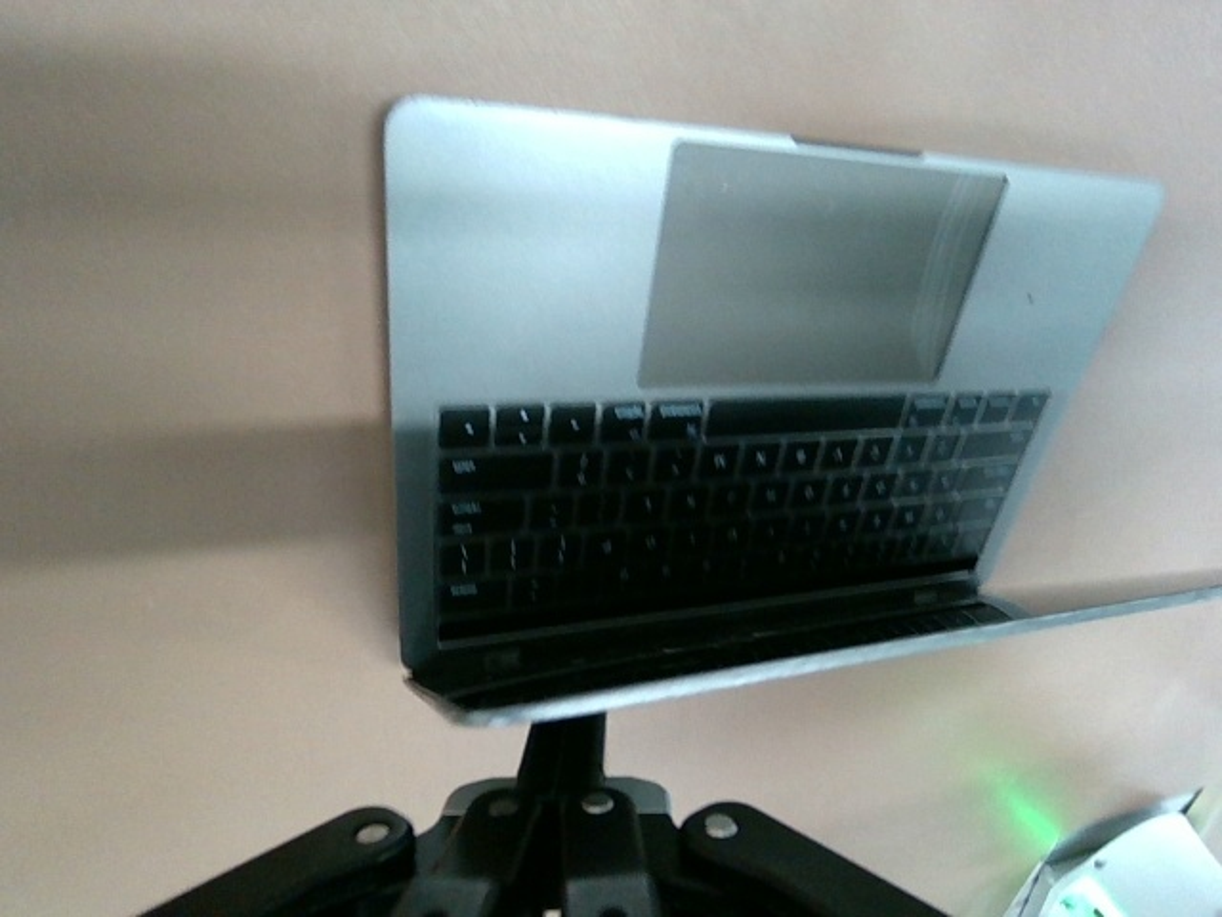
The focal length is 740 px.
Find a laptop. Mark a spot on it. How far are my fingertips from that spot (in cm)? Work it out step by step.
Where the fingertips would meet: pixel (570, 746), depth ≈ 16.4 cm
Laptop: pixel (732, 386), depth ≈ 28.1 cm
Ahead = object depth − fingertip depth = 28.1 − 16.4 = 11.7 cm
Right of the fingertips ≈ 5.4 cm
Down from the fingertips ≈ -9.2 cm
Distance = √(ahead² + right² + down²) = √(11.7² + 5.4² + (-9.2)²) = 15.8 cm
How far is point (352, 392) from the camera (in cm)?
23.9
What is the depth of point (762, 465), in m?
0.305
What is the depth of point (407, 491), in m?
0.259
